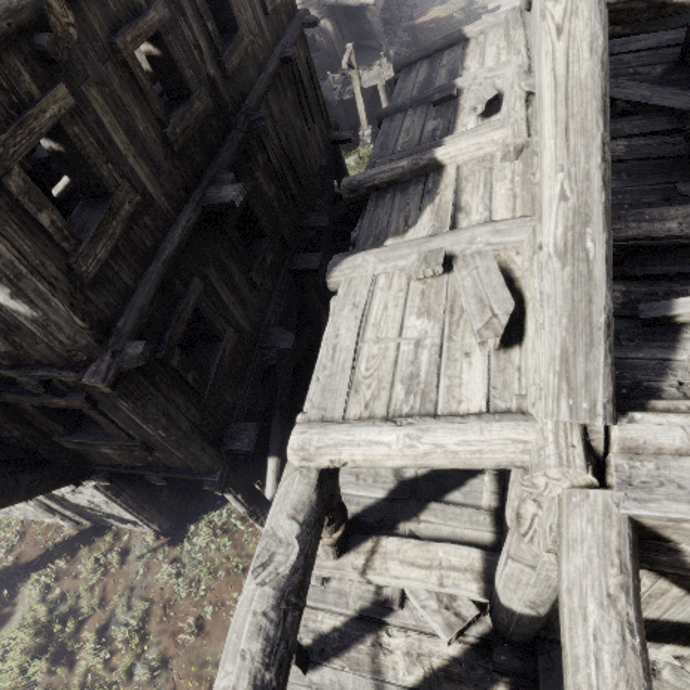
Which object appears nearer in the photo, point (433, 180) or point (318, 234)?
point (433, 180)

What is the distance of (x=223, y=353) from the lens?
23.6ft

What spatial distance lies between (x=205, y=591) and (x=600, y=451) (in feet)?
26.2

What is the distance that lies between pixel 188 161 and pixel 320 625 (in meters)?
6.24

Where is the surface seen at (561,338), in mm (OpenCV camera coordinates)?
(1467, -58, 3272)

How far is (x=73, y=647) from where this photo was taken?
8986 mm

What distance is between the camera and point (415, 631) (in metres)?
5.70

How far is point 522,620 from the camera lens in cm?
471

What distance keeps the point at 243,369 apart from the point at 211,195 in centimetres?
284

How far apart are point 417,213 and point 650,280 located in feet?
8.63

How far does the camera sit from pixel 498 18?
332 inches

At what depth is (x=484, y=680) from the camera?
5246mm

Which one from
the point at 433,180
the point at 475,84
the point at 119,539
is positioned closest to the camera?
the point at 433,180

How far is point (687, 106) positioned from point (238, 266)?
6173 millimetres

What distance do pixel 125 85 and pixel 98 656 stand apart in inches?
369

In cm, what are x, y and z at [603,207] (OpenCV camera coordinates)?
(178, -96, 326)

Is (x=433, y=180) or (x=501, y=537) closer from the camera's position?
(x=501, y=537)

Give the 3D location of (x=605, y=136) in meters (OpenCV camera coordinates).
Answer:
(1.84, -1.49, 3.30)

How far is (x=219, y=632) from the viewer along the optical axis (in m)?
8.48

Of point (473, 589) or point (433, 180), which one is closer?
point (473, 589)

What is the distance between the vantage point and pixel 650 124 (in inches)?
196

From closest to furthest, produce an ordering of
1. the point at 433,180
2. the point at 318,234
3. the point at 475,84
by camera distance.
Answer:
the point at 433,180, the point at 475,84, the point at 318,234

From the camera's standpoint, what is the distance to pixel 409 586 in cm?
582
